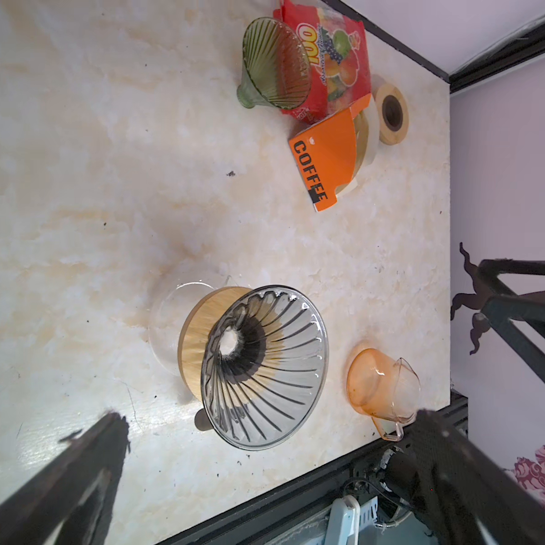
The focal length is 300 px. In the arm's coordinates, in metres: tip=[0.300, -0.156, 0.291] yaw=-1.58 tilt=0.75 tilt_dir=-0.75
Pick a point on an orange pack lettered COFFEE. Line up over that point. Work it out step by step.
Orange pack lettered COFFEE: pixel (324, 144)
Where the gripper would land: (126, 324)
Gap right in the image: about 0.229 m
Gap up in the image: about 0.215 m
Image right, in the arm's axes = (cos(yaw), sin(yaw)) = (cos(-1.58), sin(-1.58)) = (-0.009, -1.000)
Image up, in the arm's axes = (-sin(yaw), cos(yaw)) = (1.000, -0.009)
Move = gap right * image right + gap up * image up = 0.229 * (-0.009, -1.000) + 0.215 * (1.000, -0.009) = (0.213, -0.231) m
Target = tip + move = (0.300, -0.156) + (0.213, -0.231) = (0.513, -0.387) m
Distance to move = sqrt(0.213^2 + (-0.231)^2) = 0.314 m
Lined up already (within 0.02 m)? 0.314 >= 0.02, so no
